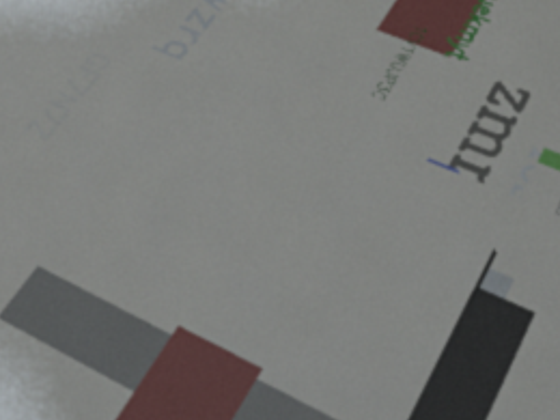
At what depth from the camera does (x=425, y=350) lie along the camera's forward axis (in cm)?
24.3

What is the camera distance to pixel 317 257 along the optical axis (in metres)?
0.254

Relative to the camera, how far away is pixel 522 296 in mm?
251

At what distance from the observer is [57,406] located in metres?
0.231

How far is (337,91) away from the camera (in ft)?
0.926
